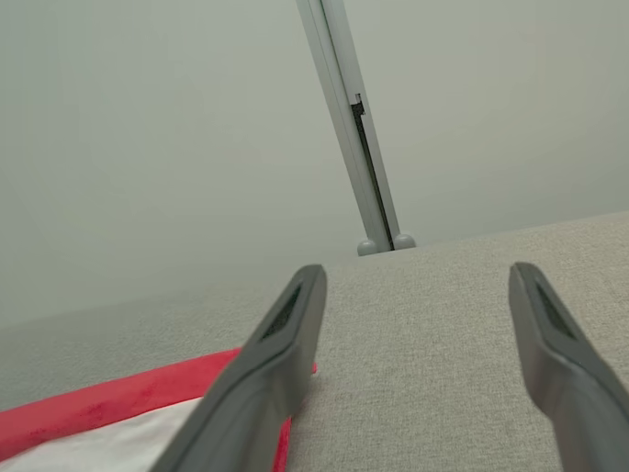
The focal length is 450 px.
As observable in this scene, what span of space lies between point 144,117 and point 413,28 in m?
0.483

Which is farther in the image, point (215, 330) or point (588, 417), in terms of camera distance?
point (215, 330)

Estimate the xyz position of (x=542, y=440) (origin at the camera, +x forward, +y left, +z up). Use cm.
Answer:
(21.2, -11.4, -10.5)

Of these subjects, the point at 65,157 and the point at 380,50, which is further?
the point at 65,157

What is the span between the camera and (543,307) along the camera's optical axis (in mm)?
84

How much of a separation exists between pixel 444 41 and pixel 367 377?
0.569m

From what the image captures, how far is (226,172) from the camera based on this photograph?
0.861 metres

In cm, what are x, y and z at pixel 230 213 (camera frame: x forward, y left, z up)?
(89.7, 15.3, 4.2)

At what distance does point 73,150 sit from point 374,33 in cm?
58.5

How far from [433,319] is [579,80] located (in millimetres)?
544

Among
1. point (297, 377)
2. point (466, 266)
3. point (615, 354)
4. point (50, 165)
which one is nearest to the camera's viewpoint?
point (297, 377)

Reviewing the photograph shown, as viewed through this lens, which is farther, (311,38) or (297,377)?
(311,38)

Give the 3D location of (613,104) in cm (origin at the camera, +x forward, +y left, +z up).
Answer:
(64.4, -47.4, 21.3)

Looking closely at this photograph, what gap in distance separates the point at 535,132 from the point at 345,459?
0.637 metres

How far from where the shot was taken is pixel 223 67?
2.561ft

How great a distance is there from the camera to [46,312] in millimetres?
1108

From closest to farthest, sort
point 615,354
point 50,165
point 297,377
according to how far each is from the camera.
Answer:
point 297,377, point 615,354, point 50,165

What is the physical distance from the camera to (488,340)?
0.291 metres

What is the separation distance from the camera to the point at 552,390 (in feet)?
0.239

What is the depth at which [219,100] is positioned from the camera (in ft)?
2.649

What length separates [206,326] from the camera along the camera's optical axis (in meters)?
0.444

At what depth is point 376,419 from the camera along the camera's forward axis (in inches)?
10.35

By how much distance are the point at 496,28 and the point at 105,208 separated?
0.778 m
